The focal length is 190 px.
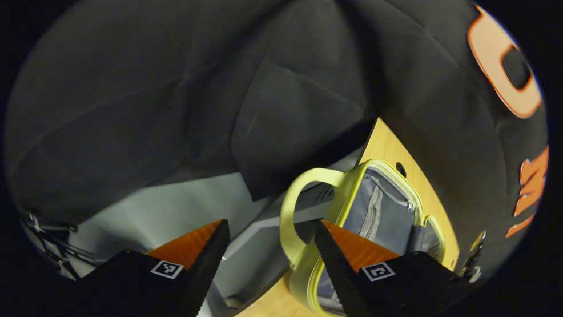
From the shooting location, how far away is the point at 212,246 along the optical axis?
103mm

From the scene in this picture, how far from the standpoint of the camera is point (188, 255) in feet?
0.281

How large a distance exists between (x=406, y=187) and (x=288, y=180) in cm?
50.0

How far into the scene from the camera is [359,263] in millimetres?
81

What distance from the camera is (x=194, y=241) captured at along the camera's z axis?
103mm

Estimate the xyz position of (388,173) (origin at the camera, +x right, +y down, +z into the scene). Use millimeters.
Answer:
(197, 33, 295)

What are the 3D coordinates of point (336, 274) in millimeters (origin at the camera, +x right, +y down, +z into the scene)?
(34, 80, 86)

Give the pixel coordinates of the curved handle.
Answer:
(289, 209)

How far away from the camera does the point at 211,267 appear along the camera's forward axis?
0.094 metres

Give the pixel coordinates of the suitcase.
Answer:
(349, 181)

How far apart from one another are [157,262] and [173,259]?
13 millimetres

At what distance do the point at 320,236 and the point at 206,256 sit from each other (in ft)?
0.294

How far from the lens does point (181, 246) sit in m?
0.094

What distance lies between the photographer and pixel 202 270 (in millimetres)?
79

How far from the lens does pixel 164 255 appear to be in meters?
0.079
